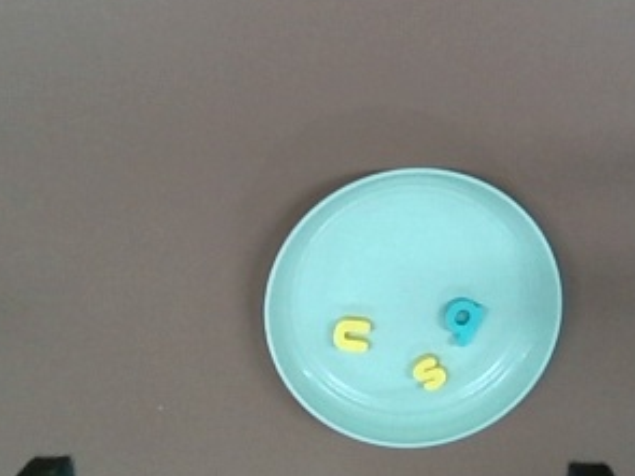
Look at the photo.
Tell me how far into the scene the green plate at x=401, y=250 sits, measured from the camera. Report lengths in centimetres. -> The camera is 56.4 centimetres from the green plate at x=401, y=250.
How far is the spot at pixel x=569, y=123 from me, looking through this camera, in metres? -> I'd say 0.538 metres.
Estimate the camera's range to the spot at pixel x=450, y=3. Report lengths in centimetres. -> It's about 51.6 centimetres away.
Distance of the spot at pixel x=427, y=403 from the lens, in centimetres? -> Somewhere near 59.2 centimetres.
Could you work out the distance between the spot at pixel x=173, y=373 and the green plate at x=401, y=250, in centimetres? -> Estimated: 18.1 centimetres.
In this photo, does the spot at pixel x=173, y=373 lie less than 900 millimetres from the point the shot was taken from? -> yes
